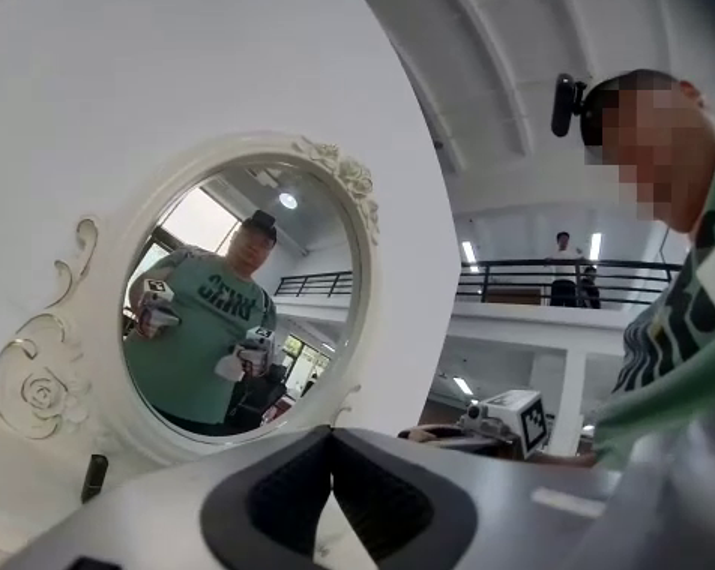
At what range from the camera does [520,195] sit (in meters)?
3.757

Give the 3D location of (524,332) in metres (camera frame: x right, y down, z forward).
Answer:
(1.952, 0.486, 2.348)

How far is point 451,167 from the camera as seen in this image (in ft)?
14.548

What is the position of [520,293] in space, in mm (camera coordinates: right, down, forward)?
(2215, 57, 2831)

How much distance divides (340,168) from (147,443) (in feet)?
2.006

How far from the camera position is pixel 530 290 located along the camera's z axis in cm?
278.1

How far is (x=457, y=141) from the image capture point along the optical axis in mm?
4090

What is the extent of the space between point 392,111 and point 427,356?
37.16 inches

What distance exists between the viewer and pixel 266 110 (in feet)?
1.196

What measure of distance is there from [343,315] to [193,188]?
0.405m

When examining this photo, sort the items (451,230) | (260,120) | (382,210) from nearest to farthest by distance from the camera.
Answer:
(260,120) → (382,210) → (451,230)

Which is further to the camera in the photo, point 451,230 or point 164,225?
point 451,230

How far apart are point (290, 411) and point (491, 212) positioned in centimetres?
497.2

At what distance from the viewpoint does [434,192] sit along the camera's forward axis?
99.2cm

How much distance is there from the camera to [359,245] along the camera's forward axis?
57.2cm

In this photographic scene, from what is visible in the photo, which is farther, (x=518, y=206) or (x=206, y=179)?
(x=518, y=206)

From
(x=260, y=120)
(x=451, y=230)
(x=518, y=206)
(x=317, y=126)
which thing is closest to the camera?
(x=260, y=120)

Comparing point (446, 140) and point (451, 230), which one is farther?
point (446, 140)

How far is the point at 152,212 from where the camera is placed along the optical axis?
224 mm

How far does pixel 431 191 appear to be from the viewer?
3.146ft

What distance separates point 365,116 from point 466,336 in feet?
9.236

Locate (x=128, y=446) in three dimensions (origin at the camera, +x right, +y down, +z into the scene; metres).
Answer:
(-0.314, 0.218, 0.169)

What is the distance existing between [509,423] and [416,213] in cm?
71.3
